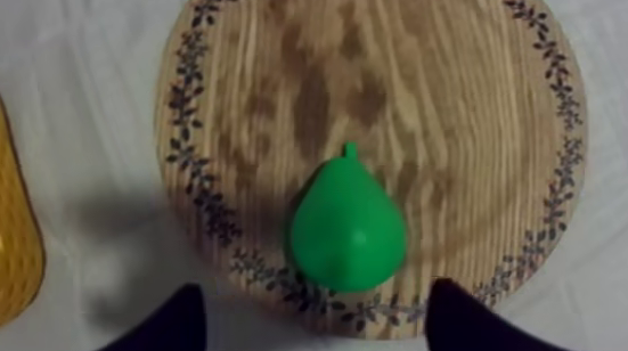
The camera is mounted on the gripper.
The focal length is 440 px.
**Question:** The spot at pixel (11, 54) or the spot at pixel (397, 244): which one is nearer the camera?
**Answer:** Pretty sure it's the spot at pixel (397, 244).

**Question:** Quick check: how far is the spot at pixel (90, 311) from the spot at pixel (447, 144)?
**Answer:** Roughly 29.6 centimetres in a straight line.

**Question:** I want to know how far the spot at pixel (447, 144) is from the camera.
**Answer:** 30.2 centimetres from the camera.

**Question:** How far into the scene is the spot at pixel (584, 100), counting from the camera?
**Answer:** Somewhere near 29.5 centimetres.

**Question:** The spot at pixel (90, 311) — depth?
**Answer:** The spot at pixel (90, 311) sits about 29.9 centimetres away.

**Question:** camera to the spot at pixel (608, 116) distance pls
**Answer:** Close to 30.8 centimetres.

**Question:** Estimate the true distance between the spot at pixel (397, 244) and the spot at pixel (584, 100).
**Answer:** Straight line: 19.4 centimetres.

